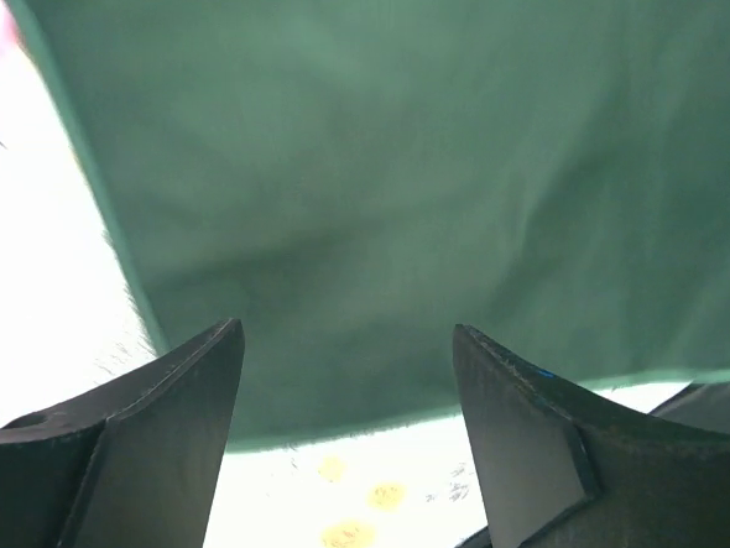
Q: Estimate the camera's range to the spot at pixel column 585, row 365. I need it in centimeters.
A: 25.7 centimeters
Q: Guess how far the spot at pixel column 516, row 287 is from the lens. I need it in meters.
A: 0.239 meters
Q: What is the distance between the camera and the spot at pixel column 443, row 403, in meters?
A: 0.261 meters
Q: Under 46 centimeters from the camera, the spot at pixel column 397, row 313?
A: yes
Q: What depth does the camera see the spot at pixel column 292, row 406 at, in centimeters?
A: 25.7 centimeters
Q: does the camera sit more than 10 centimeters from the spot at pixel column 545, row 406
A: no
